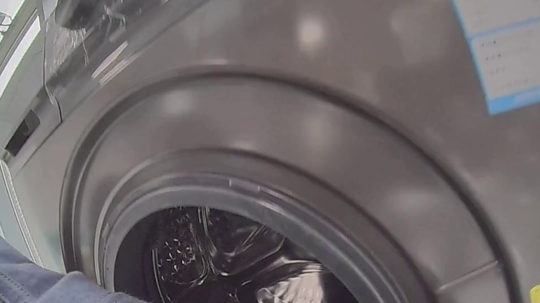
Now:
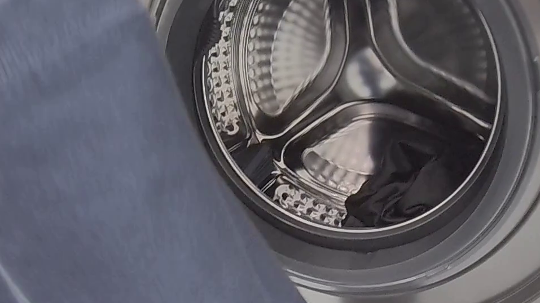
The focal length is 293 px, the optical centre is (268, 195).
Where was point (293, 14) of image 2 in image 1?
hidden
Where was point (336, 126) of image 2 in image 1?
[286, 273]
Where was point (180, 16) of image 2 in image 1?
[126, 241]
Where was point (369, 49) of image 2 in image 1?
hidden
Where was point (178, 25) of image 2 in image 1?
[125, 245]
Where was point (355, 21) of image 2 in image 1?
hidden
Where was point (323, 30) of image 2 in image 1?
hidden
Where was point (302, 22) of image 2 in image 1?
hidden
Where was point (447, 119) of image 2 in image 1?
hidden
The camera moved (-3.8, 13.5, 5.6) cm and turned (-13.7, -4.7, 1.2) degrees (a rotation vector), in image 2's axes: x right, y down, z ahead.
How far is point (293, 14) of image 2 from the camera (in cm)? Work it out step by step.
In image 1: hidden, so can't triangulate
Estimated depth ≈ 44.4 cm
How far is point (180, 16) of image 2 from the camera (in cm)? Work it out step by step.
In image 1: (126, 241)
Lens distortion: too large to triangulate
Estimated depth ≈ 21.9 cm
